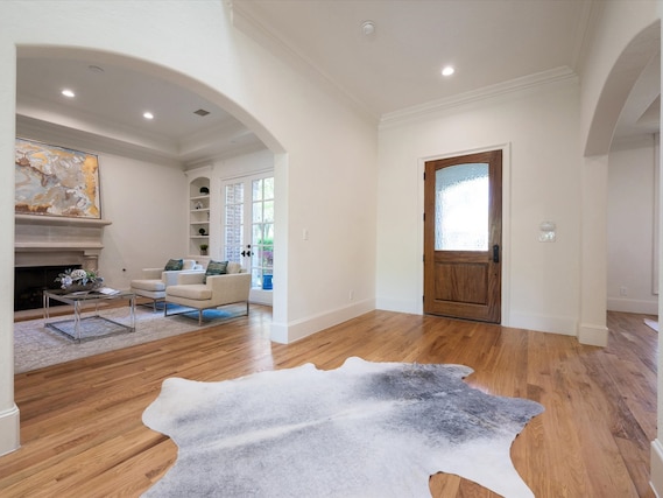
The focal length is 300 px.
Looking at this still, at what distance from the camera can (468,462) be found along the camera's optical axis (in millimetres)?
1447

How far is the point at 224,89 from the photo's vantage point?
2634 mm

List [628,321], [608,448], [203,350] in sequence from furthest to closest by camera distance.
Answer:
1. [628,321]
2. [203,350]
3. [608,448]

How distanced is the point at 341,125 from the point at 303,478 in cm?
400

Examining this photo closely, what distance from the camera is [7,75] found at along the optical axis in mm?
1508

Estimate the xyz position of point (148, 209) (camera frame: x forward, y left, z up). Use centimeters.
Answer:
(677, 414, 89)

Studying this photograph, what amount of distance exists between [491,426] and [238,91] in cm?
322

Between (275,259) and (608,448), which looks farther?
(275,259)

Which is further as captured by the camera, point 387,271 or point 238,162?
point 238,162

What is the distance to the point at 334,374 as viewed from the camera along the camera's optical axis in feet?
7.96

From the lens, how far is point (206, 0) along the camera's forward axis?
2.51m

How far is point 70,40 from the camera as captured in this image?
1.72 metres

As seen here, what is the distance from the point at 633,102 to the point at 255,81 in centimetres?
447

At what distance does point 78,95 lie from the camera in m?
4.71

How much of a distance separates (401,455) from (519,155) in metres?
3.97

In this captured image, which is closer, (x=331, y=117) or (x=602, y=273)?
(x=602, y=273)

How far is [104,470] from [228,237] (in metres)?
5.62

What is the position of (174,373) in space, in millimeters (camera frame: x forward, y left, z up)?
(2487, 1306, -1035)

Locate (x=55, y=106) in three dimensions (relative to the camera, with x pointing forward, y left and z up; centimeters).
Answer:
(501, 463, 238)

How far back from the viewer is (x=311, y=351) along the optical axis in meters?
3.04

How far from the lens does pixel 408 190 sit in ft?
15.7

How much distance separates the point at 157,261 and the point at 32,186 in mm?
2561

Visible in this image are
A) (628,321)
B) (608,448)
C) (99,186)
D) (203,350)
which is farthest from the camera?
(99,186)
